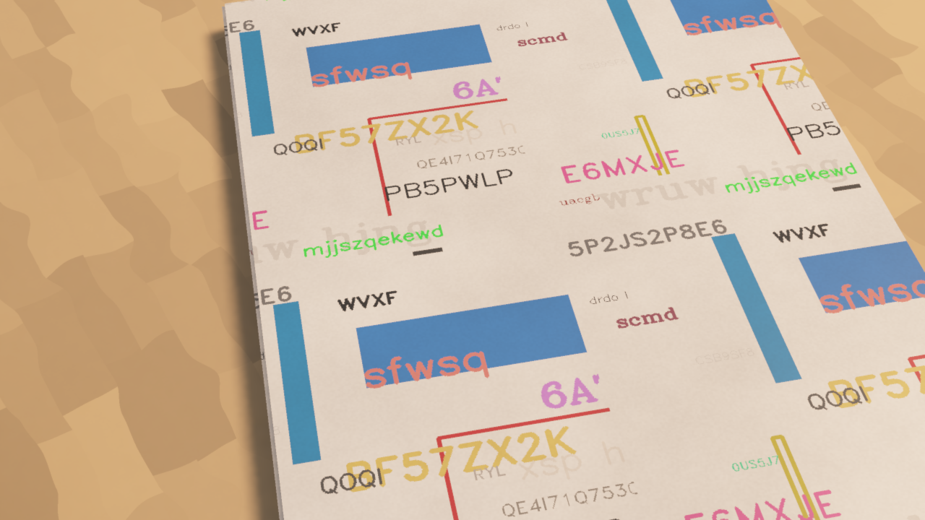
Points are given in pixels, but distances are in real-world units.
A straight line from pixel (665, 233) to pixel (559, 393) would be 5.9cm long.
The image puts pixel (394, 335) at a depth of 32.6cm.
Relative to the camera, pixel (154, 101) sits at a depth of 40.4cm.
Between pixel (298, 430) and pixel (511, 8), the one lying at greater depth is pixel (511, 8).
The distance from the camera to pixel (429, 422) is 30.8cm.
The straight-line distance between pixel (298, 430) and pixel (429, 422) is 3.0cm.
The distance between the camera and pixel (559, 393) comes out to 31.3cm.
